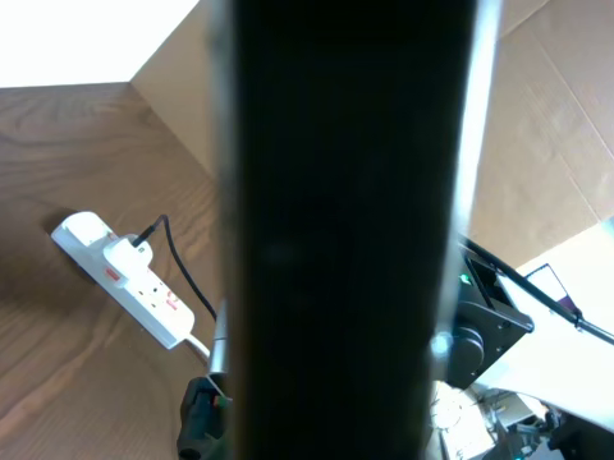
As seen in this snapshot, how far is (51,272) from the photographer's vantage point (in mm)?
474

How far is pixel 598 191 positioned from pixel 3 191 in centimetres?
94.7

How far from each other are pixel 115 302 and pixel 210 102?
481 millimetres

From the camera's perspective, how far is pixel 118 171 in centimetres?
67.0

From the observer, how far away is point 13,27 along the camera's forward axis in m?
0.523

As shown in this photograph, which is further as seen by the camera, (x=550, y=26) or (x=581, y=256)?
(x=581, y=256)

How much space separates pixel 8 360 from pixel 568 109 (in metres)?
0.882

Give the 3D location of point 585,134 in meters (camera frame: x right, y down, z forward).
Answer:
(0.504, -0.173, 0.734)

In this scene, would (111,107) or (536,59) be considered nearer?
(536,59)

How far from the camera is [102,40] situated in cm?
67.7

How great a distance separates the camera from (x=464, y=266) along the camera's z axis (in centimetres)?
23.2

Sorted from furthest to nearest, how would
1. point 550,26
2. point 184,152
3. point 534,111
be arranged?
1. point 184,152
2. point 534,111
3. point 550,26

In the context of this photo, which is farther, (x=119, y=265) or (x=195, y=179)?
(x=195, y=179)

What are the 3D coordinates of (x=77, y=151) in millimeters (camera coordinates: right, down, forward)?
(-341, -117, 623)

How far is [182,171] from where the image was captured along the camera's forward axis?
0.829 m

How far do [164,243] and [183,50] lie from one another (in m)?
0.406

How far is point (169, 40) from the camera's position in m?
0.815

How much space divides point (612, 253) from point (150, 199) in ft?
12.092

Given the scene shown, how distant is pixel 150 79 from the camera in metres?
0.855

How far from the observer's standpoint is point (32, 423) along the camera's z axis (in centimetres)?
37.2

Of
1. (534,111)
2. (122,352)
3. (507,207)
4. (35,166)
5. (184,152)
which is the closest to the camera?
(122,352)

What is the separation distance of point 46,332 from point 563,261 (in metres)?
3.658

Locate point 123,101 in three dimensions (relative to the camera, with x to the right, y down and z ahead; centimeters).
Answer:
(-35.5, -24.9, 81.0)
